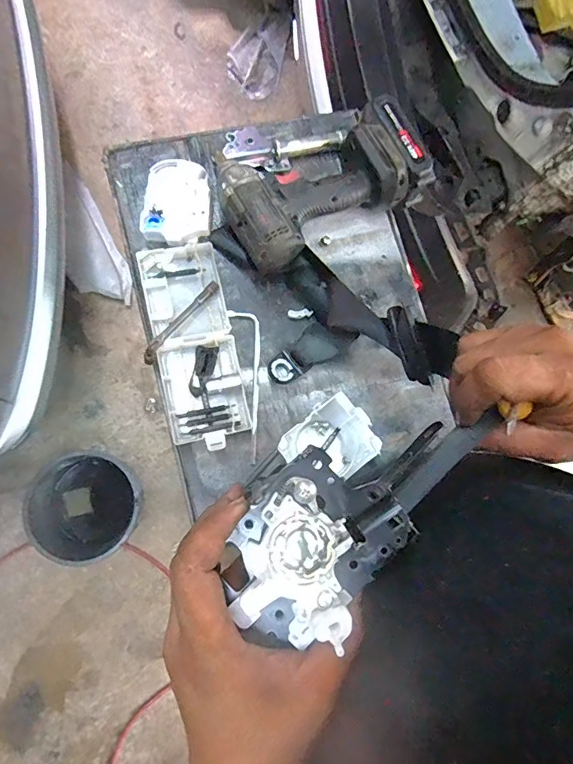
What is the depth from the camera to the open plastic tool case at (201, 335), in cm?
51.6
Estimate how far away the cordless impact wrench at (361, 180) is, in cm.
54.0
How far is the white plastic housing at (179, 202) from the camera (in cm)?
53.3
